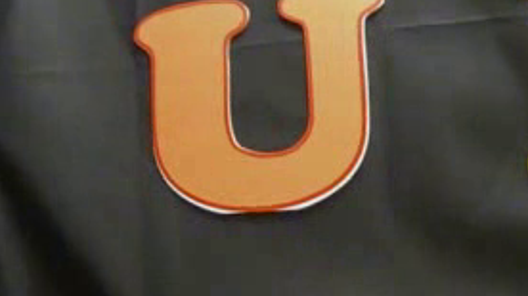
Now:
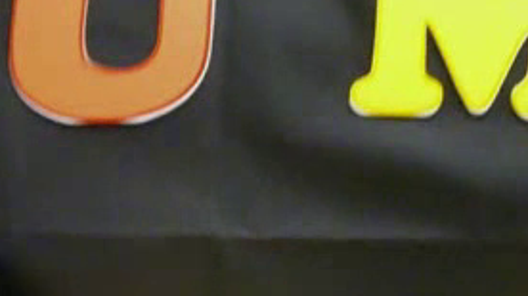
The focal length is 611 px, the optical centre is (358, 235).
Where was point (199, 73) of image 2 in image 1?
[360, 150]
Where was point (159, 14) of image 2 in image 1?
[308, 87]
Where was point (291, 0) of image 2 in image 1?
[451, 61]
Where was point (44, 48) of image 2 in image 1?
[190, 133]
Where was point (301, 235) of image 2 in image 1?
out of view
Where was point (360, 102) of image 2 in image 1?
out of view
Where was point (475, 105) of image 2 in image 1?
out of view
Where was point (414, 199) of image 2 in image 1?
out of view
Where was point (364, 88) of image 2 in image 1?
out of view
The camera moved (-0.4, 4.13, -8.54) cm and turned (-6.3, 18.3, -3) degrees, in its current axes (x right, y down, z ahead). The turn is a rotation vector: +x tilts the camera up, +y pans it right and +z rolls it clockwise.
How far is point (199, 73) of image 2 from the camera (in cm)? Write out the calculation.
Same point in image 1: (360, 150)
Lens distortion: too large to triangulate
Depth ~ 73.4 cm
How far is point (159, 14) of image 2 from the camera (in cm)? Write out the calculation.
Same point in image 1: (308, 87)
Lens distortion: too large to triangulate
Depth ~ 71.9 cm
